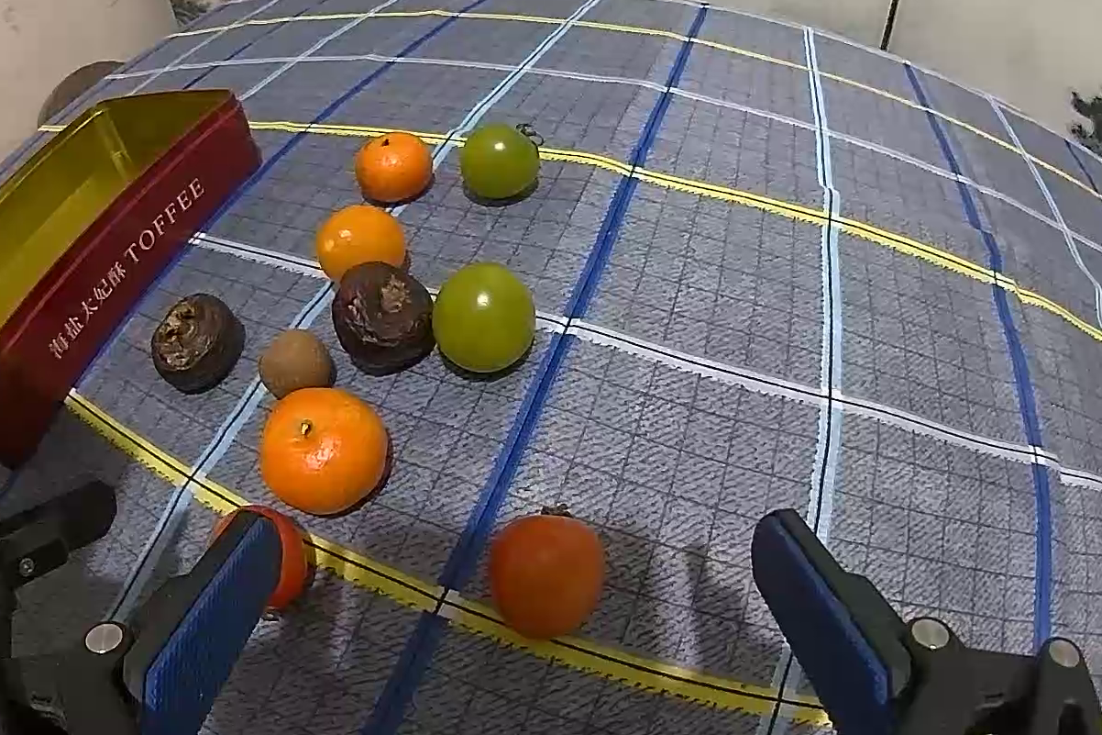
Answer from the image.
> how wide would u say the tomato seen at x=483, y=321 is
For the tomato seen at x=483, y=321, the width is 34 millimeters.
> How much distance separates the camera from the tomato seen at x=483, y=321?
Looking through the camera, the tomato seen at x=483, y=321 is about 180 millimeters away.
